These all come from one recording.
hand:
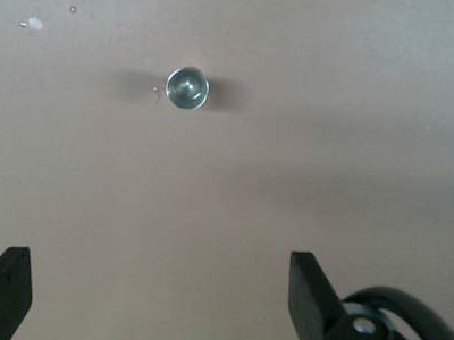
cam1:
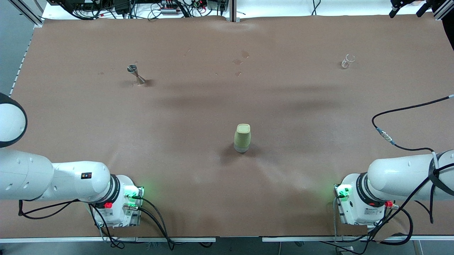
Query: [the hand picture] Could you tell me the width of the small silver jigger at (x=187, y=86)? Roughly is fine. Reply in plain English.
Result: 5cm
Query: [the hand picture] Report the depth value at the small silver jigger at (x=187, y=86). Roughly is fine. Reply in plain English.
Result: Estimated at 53cm.
